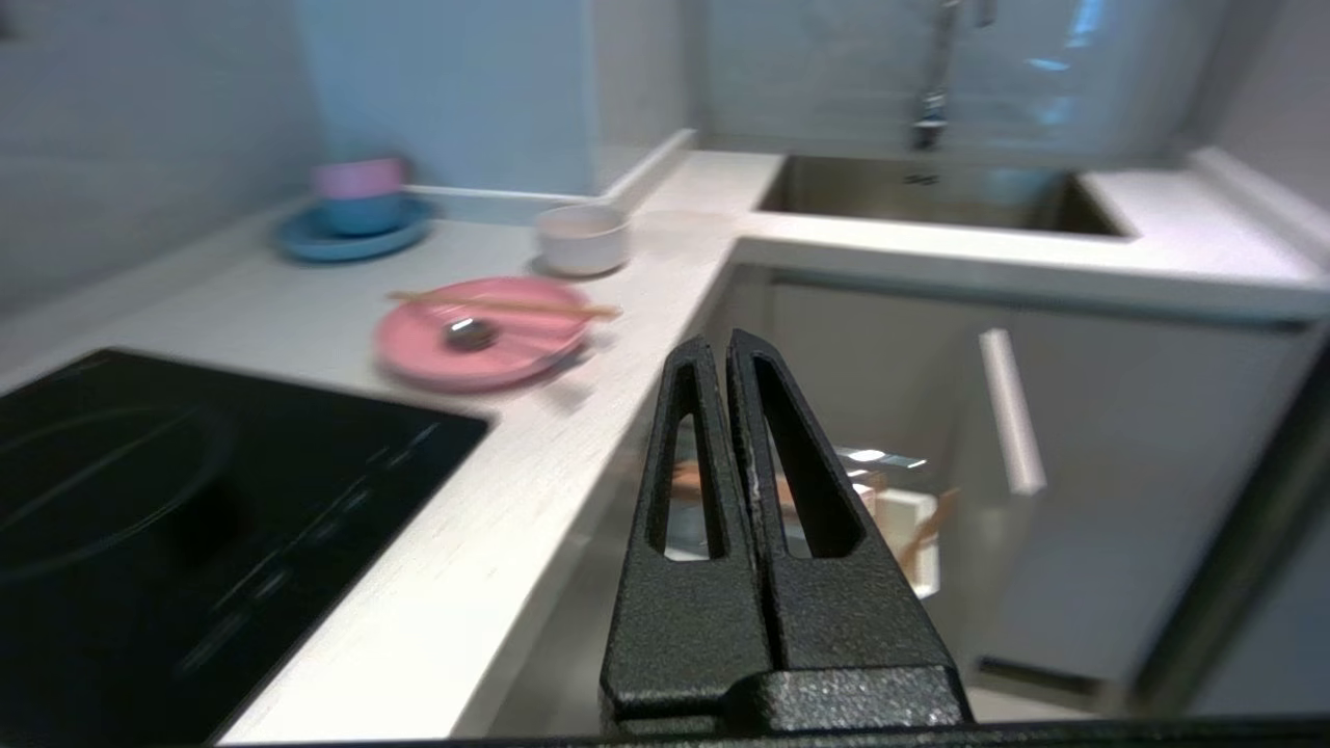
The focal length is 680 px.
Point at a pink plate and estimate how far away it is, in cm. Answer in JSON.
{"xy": [537, 336], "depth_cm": 62.5}
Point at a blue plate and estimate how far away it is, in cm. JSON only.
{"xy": [307, 237], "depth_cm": 83.9}
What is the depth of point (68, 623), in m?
0.35
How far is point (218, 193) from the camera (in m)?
0.80
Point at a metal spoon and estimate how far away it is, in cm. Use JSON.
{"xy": [469, 334], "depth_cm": 60.7}
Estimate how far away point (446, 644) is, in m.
0.35
